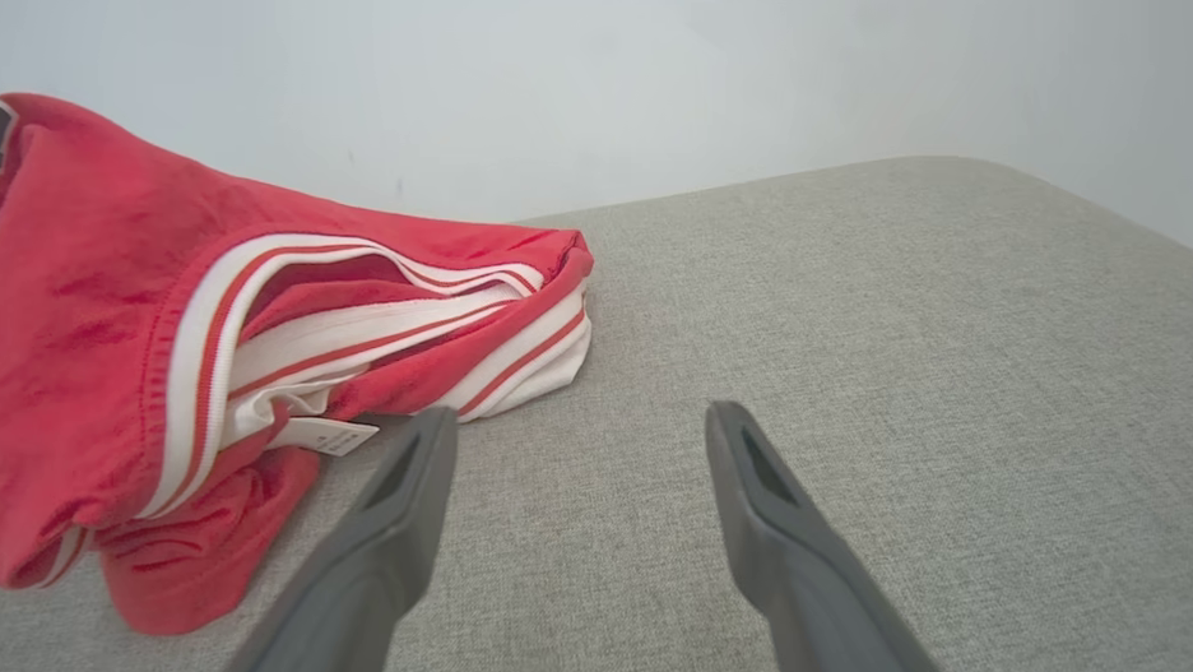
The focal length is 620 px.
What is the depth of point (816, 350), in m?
0.264
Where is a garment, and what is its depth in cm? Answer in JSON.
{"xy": [158, 309], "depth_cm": 18.2}
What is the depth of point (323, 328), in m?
0.223
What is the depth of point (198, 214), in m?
0.199
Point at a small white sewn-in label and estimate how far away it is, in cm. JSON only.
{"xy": [328, 436], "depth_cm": 22.6}
